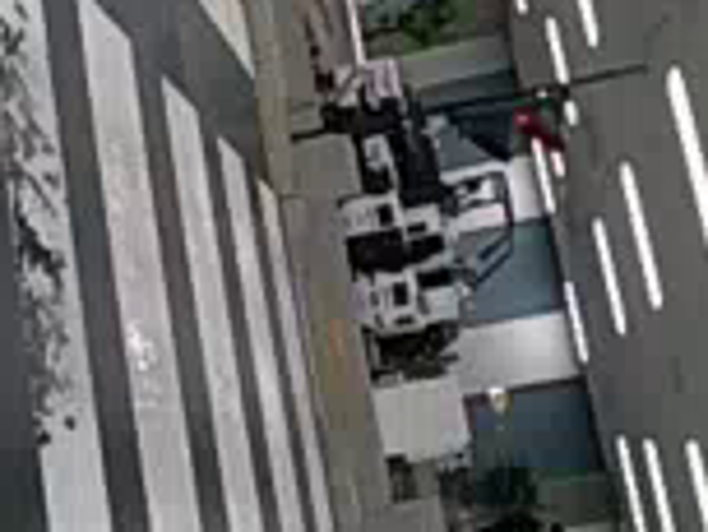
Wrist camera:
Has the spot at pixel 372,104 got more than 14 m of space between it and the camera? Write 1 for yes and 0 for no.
0

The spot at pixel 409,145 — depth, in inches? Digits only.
409.7

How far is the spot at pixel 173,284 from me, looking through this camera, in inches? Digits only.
155.3

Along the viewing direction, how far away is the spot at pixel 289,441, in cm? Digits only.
556.2

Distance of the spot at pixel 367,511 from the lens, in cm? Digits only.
708.5

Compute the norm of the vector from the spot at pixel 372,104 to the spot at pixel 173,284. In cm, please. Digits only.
578.2

